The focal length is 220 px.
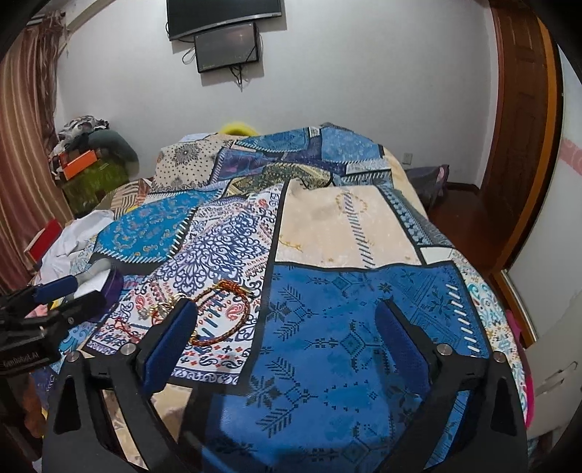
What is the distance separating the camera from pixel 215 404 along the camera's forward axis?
3.84 inches

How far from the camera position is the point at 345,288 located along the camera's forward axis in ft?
0.64

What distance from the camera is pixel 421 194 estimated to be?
126.7 cm

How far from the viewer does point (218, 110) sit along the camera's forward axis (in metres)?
1.29

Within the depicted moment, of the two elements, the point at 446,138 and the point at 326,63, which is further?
the point at 446,138

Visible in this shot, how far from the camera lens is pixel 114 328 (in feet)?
0.53

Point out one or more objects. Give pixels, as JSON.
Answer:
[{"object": "wall-mounted screen", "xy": [227, 47]}, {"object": "wooden door", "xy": [520, 120]}]

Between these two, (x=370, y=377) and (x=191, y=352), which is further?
(x=191, y=352)

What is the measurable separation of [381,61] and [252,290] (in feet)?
5.24

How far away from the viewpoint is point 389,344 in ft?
0.30

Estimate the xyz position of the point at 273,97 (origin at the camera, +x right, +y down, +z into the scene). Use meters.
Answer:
(-0.068, -0.927, 1.240)

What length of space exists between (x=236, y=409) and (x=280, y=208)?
0.25 metres

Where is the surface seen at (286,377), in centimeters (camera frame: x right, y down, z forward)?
(0.2, 8.1, 11.6)

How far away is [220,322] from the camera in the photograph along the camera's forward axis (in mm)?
171

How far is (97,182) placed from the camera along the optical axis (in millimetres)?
1160

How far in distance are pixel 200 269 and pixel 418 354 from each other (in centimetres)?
20.1

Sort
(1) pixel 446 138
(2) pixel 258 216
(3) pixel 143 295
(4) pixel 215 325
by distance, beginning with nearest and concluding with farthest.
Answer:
(4) pixel 215 325, (3) pixel 143 295, (2) pixel 258 216, (1) pixel 446 138

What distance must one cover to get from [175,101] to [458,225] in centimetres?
216.7
